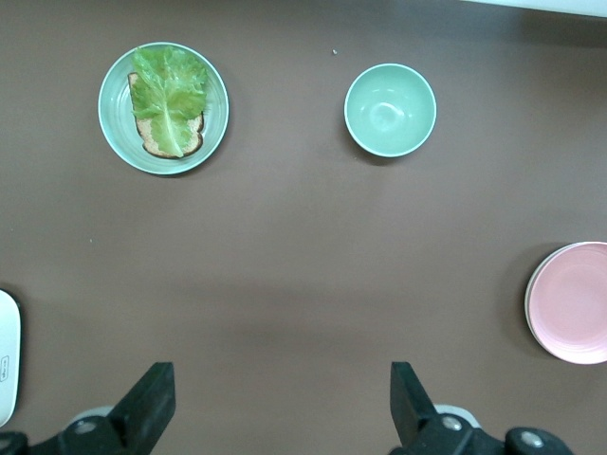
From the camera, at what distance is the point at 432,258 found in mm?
595

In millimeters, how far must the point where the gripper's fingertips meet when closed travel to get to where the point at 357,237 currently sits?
441

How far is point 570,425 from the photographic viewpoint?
0.61 metres

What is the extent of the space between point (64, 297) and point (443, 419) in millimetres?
659

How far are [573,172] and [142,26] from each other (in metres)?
0.73

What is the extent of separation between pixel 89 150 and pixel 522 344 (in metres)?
0.77

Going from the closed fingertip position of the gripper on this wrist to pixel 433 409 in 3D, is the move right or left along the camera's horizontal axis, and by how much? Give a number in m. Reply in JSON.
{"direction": "right", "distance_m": 0.051}

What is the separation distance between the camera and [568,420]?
609 millimetres

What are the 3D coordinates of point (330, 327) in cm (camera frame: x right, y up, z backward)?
(3.9, -15.7, -60.0)

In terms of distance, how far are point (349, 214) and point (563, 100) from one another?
38.7cm

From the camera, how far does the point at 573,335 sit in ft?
1.94

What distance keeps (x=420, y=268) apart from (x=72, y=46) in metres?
0.66

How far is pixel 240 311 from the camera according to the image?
0.60 m

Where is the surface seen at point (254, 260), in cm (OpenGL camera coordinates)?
(-8.3, -4.6, -59.3)

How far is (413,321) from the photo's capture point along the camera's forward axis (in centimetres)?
60.0

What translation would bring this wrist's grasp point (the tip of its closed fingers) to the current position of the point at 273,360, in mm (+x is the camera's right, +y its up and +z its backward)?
(-44, -150, -438)

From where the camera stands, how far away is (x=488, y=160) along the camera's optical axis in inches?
23.09

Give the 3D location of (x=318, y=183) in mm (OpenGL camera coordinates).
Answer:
(19, 77, -588)

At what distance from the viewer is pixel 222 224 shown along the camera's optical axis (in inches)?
23.25

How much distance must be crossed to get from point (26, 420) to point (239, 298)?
1.354 feet

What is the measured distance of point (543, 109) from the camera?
58.2 cm

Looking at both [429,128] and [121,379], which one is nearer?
[429,128]

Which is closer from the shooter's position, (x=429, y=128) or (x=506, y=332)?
(x=429, y=128)

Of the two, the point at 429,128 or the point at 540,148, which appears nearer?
the point at 429,128

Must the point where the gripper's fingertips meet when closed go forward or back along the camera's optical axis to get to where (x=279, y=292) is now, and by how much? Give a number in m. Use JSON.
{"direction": "forward", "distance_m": 0.432}
